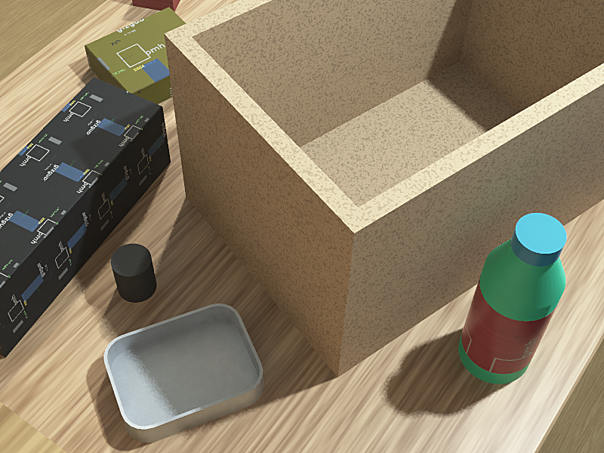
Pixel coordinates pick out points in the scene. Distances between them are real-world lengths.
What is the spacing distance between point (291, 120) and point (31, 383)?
28.1cm

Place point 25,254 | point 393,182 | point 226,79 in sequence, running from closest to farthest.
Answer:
point 226,79 → point 25,254 → point 393,182

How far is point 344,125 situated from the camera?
30.14 inches

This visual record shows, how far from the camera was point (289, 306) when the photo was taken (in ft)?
2.09

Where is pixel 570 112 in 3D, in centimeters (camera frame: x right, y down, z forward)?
(16.9, -7.2, 56.1)

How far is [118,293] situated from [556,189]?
0.33 metres

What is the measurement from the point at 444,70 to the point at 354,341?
31.8cm

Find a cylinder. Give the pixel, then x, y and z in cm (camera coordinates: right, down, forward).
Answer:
[134,272], at (-11.9, 3.3, 63.2)

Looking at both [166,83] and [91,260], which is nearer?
[91,260]

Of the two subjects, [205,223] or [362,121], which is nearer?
[205,223]

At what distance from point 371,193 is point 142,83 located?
0.22 m

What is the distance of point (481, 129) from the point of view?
76.6 centimetres

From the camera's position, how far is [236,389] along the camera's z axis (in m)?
0.61

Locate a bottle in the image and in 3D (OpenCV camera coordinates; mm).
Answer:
(514, 300), at (130, 45, 544)

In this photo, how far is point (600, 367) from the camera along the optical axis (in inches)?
63.75

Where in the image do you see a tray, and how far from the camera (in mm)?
[183,372], 621 mm

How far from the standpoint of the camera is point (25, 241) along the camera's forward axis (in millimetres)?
607

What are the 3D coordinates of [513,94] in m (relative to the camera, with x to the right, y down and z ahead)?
(0.184, -0.115, 0.777)

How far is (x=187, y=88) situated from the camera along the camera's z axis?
596mm

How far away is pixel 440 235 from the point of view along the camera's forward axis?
0.57 meters
